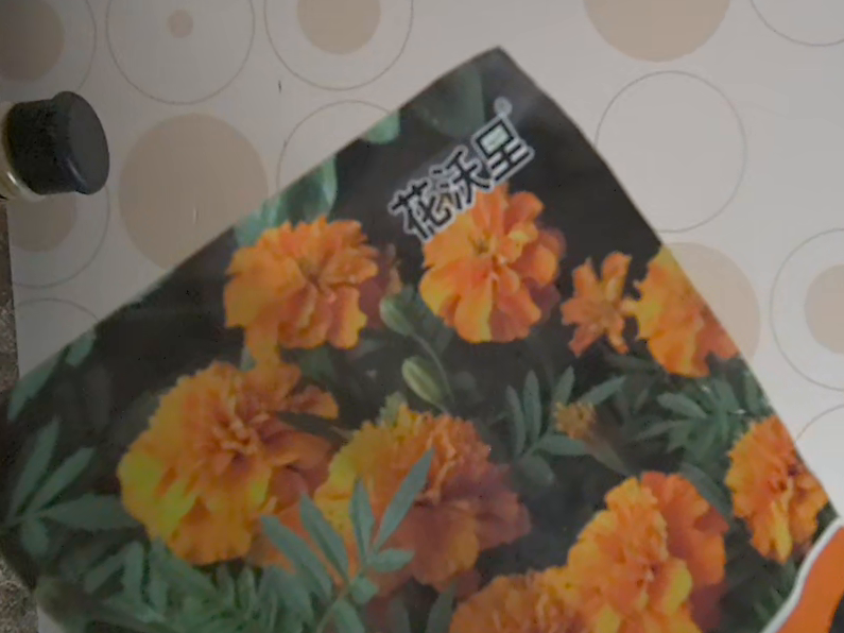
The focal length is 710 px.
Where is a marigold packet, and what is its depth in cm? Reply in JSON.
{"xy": [409, 498], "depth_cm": 11.9}
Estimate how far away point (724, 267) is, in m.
0.498
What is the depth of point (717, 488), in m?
0.128
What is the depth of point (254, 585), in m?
0.112
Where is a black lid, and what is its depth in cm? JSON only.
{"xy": [55, 135], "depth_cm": 30.1}
